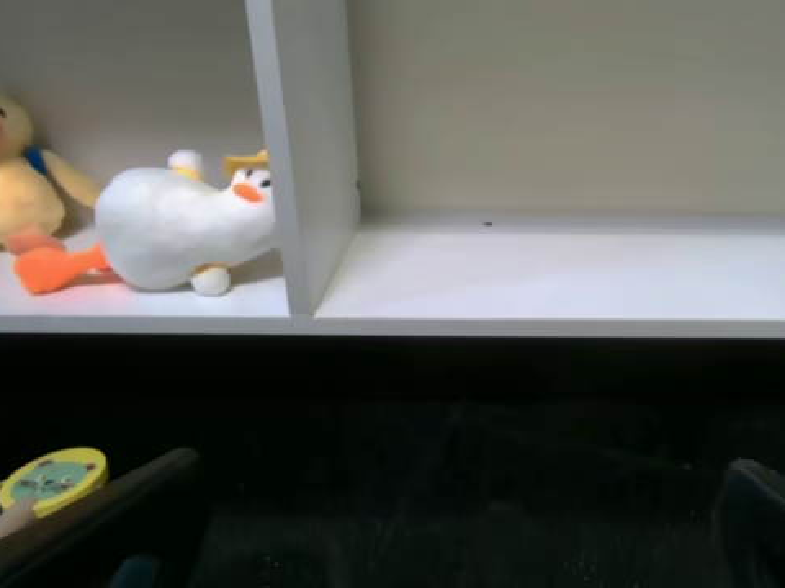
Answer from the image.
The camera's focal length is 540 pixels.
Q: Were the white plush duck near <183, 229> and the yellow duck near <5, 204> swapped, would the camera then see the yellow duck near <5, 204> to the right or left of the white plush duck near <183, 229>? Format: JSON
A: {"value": "right"}
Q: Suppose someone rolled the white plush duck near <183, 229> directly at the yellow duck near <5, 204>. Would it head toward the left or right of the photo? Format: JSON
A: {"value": "left"}
